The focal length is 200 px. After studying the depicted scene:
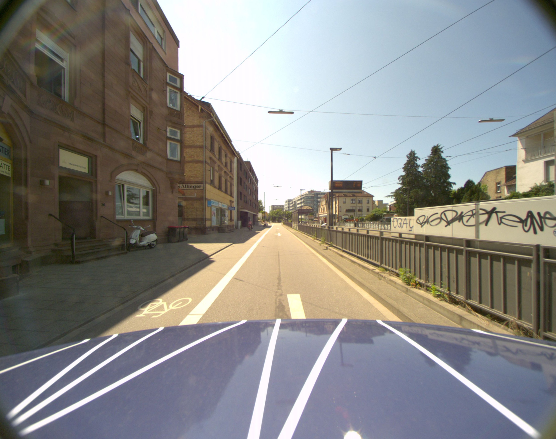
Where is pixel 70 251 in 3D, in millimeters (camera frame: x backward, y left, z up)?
(-6581, 7024, -1014)

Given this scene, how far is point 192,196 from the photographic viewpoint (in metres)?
19.9

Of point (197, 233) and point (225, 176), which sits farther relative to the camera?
point (225, 176)

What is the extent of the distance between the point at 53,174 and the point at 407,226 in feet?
33.3

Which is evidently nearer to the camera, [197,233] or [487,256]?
[487,256]

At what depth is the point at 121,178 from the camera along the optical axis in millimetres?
9209

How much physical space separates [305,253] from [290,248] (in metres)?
1.89

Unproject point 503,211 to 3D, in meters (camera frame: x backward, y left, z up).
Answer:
(-21.32, -24.50, 1.10)

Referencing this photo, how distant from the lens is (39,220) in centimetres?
588

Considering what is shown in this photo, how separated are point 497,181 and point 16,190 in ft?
210

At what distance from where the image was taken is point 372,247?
202 inches

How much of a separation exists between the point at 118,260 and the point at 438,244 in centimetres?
975

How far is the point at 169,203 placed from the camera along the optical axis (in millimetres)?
13061

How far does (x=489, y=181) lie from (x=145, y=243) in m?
63.1

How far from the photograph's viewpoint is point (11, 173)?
5223mm

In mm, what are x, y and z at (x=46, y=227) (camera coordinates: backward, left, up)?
(-6051, 7221, -171)

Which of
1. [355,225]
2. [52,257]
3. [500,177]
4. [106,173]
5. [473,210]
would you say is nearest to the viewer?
[52,257]

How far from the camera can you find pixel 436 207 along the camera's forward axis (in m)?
38.9

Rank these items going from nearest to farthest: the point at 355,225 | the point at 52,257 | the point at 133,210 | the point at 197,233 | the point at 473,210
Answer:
1. the point at 52,257
2. the point at 133,210
3. the point at 197,233
4. the point at 473,210
5. the point at 355,225

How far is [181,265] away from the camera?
7098 mm

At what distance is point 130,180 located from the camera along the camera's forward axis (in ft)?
32.0

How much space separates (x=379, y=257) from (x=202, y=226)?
60.0ft

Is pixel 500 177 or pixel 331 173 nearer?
pixel 331 173
